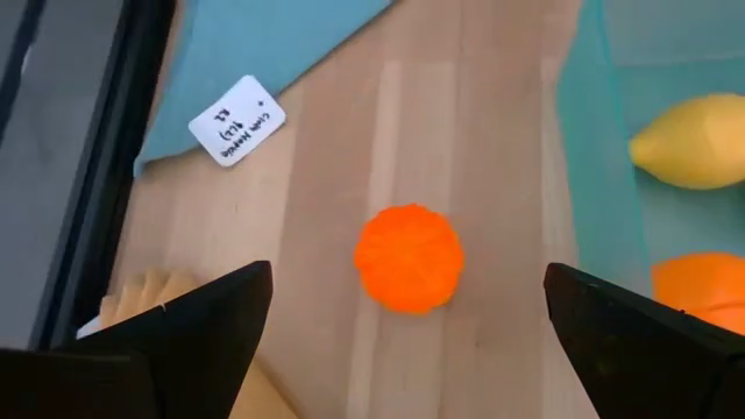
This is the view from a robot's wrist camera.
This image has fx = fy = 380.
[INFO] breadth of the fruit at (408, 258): 4.9 centimeters
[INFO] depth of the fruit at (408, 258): 16.4 centimeters
